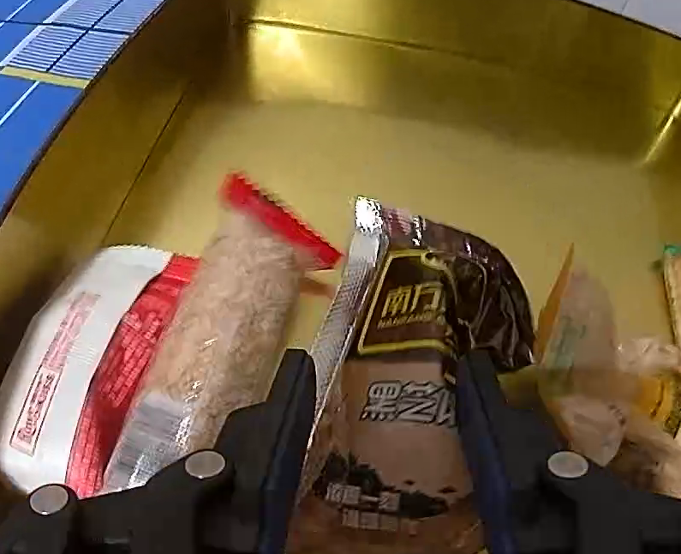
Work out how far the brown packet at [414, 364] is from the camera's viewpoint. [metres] 0.124 m
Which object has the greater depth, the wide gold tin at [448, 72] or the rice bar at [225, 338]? the wide gold tin
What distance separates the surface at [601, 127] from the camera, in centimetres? 24.4 cm
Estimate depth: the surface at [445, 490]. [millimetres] 114 mm
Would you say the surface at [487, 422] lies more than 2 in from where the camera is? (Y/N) Y
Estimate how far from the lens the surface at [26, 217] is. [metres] 0.135 m
